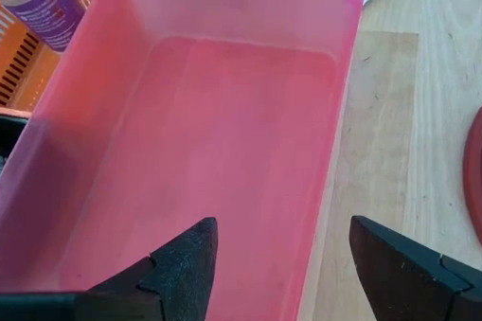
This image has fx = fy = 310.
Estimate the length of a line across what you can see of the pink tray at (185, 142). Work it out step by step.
Physical span ≈ 19.7 cm
Edges: (28, 123), (325, 178)
Apparent span = sqrt((325 - 28)^2 + (178 - 123)^2) = 302 px
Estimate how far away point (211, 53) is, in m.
0.267
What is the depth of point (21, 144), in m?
0.187
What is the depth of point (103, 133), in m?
0.247
